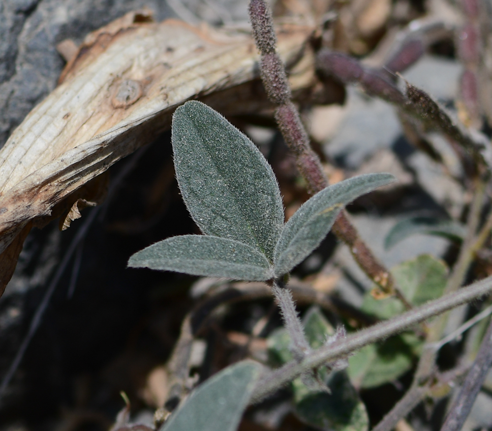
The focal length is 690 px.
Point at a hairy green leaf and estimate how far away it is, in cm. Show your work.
Position in the image: (225, 179)
Edges: (179, 106), (272, 258)
Size in the image = √((272 − 179)² + (258 − 106)²) = 178 px
True size ≈ 3.0 cm
Distance from the camera = focal length × true size / size in the image = 690 × 3.0 / 178 = 11.6 cm
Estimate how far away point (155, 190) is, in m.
0.17
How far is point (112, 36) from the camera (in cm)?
14.0
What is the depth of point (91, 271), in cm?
16.2
